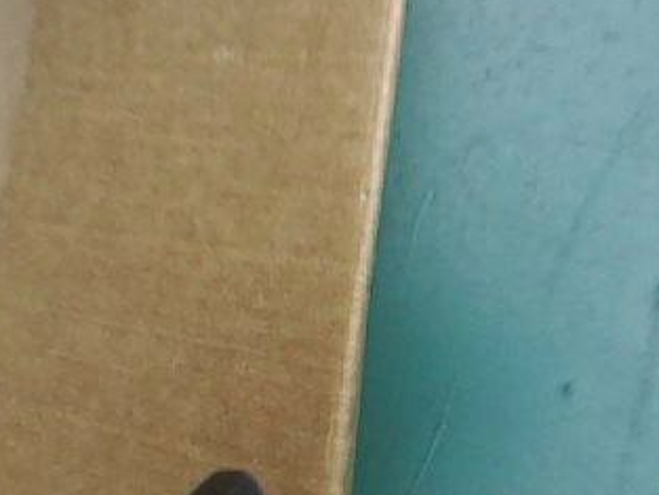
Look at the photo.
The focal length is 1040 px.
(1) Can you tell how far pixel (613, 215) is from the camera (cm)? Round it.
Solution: Pixel (613, 215) sits about 29 cm away.
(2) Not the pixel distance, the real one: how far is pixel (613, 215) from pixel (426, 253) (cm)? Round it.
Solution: 5 cm
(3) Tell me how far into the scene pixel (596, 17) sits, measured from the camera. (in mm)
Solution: Approximately 292 mm.
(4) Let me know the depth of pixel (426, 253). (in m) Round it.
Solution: About 0.29 m from the camera.
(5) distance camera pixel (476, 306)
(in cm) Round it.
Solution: I'd say 29 cm.
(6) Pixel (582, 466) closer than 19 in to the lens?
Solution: Yes.
